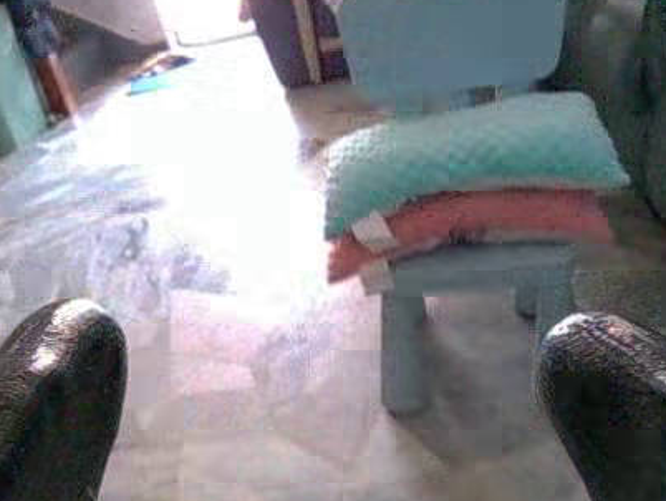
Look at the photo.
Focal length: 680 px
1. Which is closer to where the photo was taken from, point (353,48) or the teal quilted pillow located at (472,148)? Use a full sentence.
For point (353,48) versus the teal quilted pillow located at (472,148), closer to the camera is the teal quilted pillow located at (472,148).
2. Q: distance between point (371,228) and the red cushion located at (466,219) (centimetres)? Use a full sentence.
The vector from point (371,228) to the red cushion located at (466,219) has a length of 14.0 cm.
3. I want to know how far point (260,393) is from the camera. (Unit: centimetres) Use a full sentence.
The depth of point (260,393) is 129.3 cm.
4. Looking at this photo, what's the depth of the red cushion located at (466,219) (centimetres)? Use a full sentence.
Relative to the camera, the red cushion located at (466,219) sits at a depth of 101.0 cm.
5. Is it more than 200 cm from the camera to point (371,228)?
no
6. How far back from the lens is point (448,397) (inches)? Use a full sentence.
Point (448,397) has a depth from the camera of 47.6 in.
